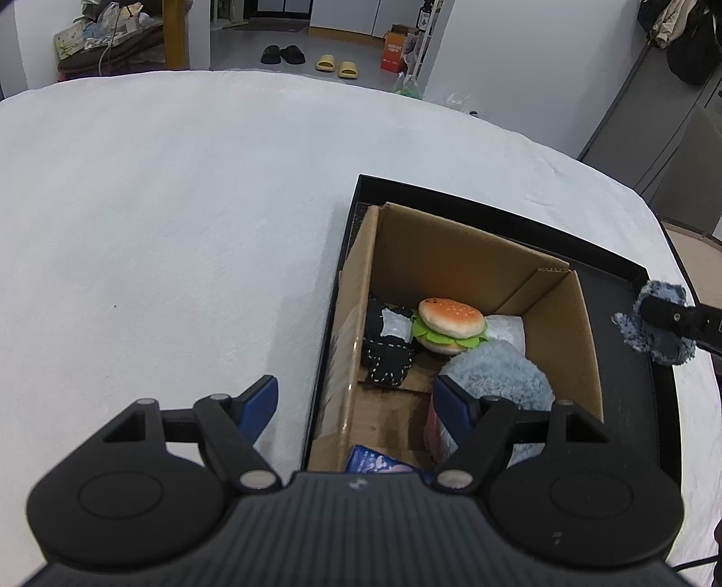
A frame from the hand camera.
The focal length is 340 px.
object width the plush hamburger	50 millimetres
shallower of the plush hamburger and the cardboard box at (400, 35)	the plush hamburger
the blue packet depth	170 millimetres
